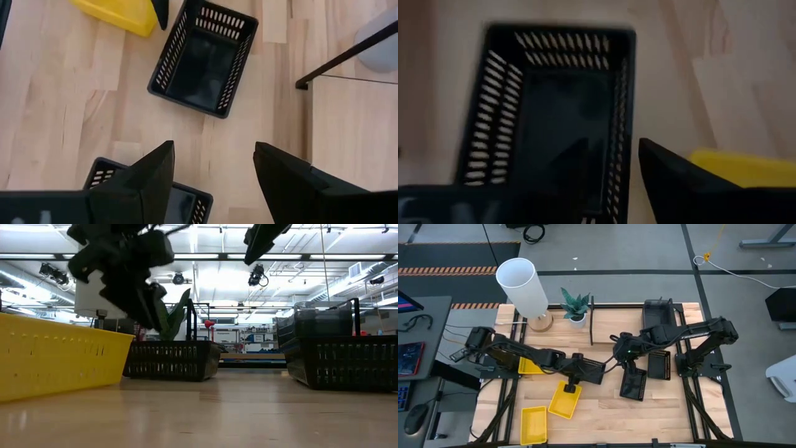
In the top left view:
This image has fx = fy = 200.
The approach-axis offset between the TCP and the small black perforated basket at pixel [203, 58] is 247 mm.
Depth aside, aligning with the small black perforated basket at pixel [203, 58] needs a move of 3 mm to the left and 22 mm up.
